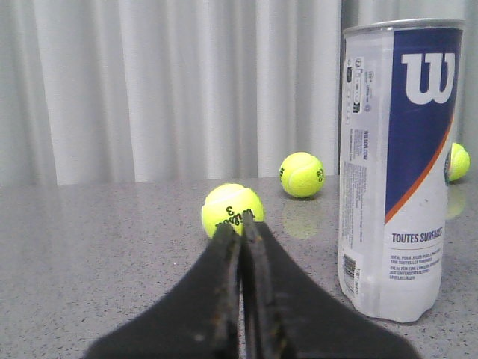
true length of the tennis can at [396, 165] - 207 mm
